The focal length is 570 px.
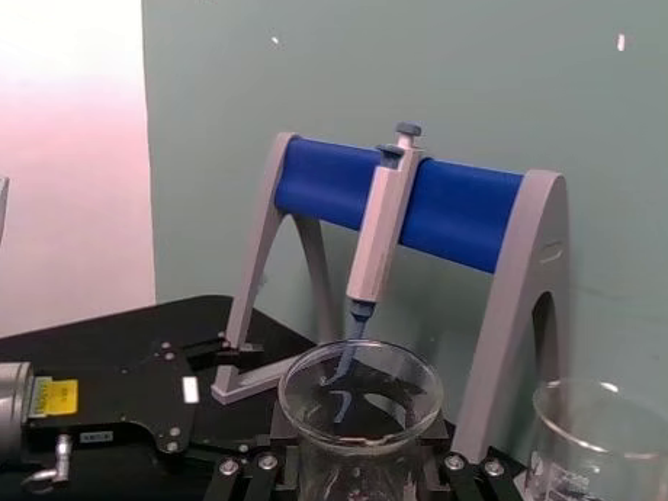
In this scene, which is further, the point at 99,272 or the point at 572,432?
the point at 99,272

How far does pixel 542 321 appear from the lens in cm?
41.2

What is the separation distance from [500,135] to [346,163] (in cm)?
13.2

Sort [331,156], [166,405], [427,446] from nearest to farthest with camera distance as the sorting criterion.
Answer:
1. [427,446]
2. [166,405]
3. [331,156]

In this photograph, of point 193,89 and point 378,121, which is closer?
point 378,121

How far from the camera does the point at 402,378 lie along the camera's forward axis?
17.3cm

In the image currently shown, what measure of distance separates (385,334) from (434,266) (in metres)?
0.112

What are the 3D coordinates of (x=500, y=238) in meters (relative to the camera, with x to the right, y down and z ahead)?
(0.111, -0.008, 0.382)

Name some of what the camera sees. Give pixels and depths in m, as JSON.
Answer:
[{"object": "flask", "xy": [359, 389], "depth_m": 0.177}]

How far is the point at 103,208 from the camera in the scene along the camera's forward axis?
1.015 m

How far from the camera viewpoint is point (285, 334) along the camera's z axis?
0.754 metres

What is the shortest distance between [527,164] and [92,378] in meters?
0.361

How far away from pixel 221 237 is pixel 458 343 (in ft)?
1.488

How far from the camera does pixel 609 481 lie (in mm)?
350

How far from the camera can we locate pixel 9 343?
0.686m

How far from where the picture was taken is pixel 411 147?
0.426 m

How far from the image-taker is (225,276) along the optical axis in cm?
88.8

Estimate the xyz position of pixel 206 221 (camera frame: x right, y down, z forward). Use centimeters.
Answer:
(-20.3, -4.7, 91.3)
